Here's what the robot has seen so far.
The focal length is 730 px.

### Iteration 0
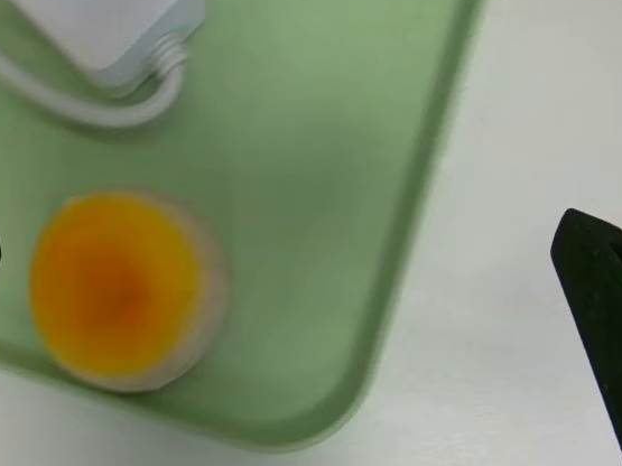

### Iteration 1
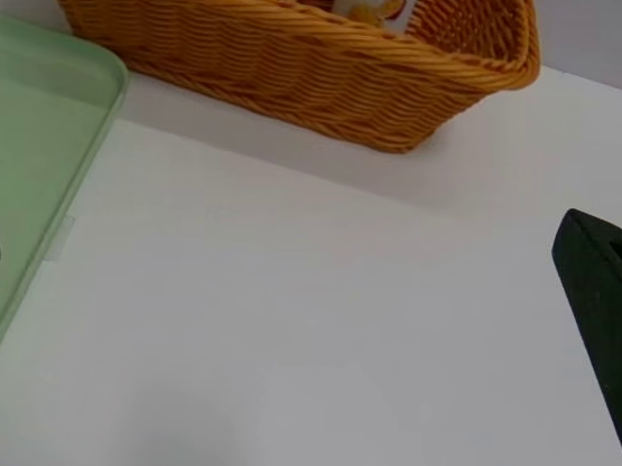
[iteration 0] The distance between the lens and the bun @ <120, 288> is 21.3 cm.
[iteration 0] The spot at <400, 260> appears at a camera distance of 24.9 cm.
